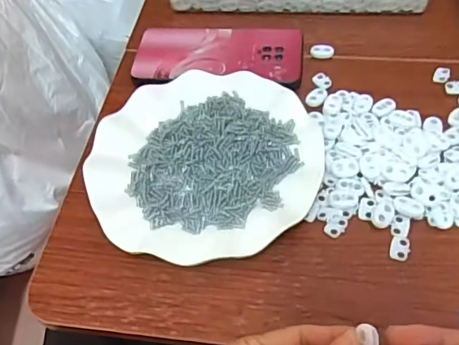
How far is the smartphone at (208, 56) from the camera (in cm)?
47.4
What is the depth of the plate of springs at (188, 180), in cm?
39.3
